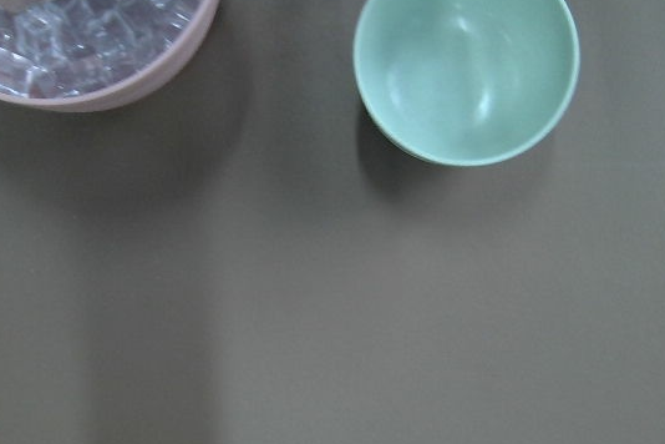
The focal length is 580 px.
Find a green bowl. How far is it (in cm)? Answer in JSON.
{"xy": [466, 65], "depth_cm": 39.8}
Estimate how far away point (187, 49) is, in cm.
33.7
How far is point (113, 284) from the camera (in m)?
0.409
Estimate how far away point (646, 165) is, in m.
0.400
